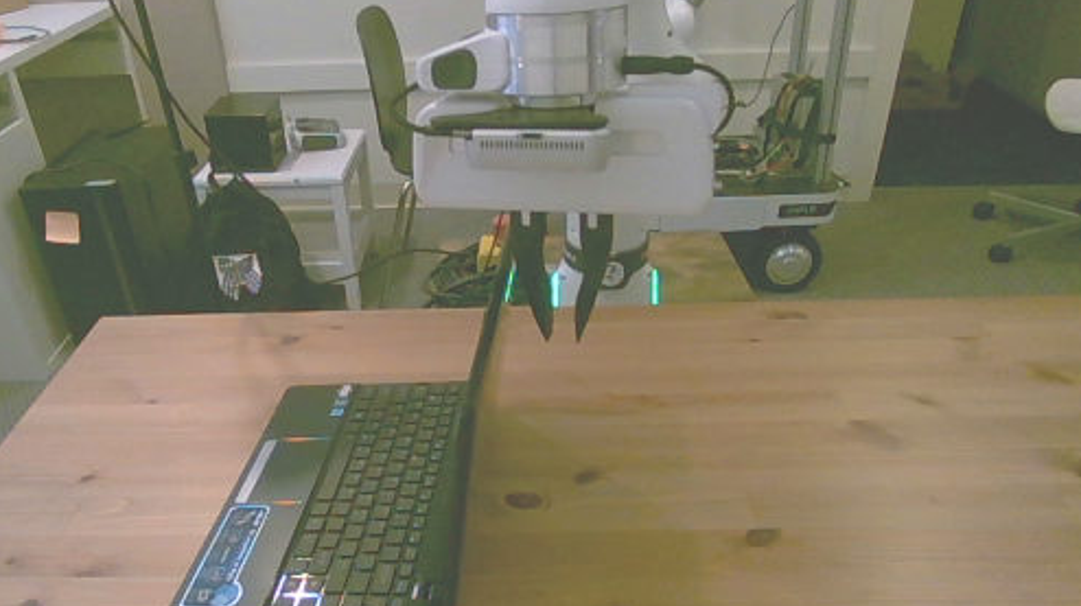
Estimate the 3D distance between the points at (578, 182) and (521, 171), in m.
0.038
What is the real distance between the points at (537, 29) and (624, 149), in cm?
9.2
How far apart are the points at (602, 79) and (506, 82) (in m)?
0.058
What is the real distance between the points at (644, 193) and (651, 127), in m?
0.041
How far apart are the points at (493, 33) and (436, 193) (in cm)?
11.5
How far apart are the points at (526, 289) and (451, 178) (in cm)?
9.4
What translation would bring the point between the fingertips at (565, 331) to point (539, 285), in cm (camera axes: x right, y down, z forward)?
-2.1, -3.1, -2.3
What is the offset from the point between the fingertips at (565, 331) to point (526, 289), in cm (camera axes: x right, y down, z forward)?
-3.0, -2.9, -1.9
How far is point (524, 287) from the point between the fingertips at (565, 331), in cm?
4.7
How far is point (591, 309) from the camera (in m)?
0.602
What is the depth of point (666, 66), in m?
0.521
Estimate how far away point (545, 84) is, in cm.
50.9
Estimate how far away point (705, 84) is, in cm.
52.0
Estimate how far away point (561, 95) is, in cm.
51.1
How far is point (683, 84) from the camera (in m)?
0.524
